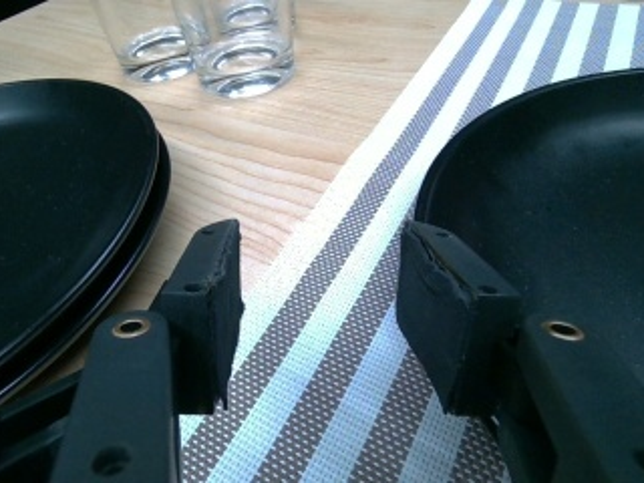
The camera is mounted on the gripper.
[request] Looking at this photo, would you say the surface at (278, 111) is nearer to the camera than the placemat at (343, 333)?
[a] No
[b] Yes
[reply] a
[request] I want to know how far the surface at (151, 103) is from the camera.
[a] 27.4 centimeters
[b] 46.5 centimeters
[reply] a
[request] If I'm looking through this camera, how far away is the surface at (542, 256)?
[a] 15.3 centimeters
[b] 32.2 centimeters
[reply] a
[request] closer to camera: the surface at (151, 327) or the surface at (224, 445)?
[a] the surface at (224, 445)
[b] the surface at (151, 327)
[reply] b
[request] Under 50 centimeters from the camera, the surface at (272, 39)?
[a] No
[b] Yes
[reply] b
[request] Measure how far the surface at (151, 103) and the surface at (542, 256) are from each other.
[a] 13.6 centimeters
[b] 24.0 centimeters
[c] 7.7 centimeters
[reply] b
[request] need distance the placemat at (343, 333) to the surface at (335, 53)
[a] 14.5 centimeters
[b] 22.0 centimeters
[reply] b
